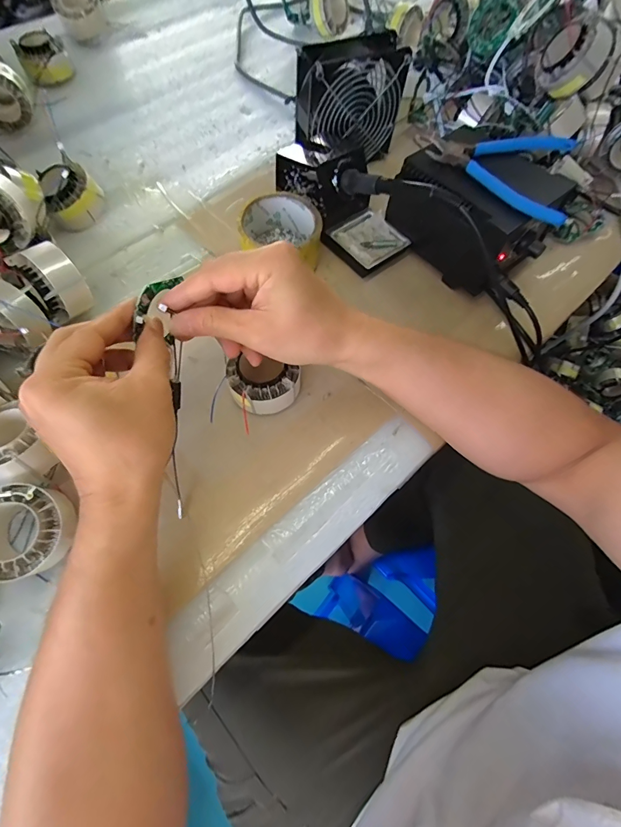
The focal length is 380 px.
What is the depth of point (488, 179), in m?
0.366
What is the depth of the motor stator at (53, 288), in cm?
36.7
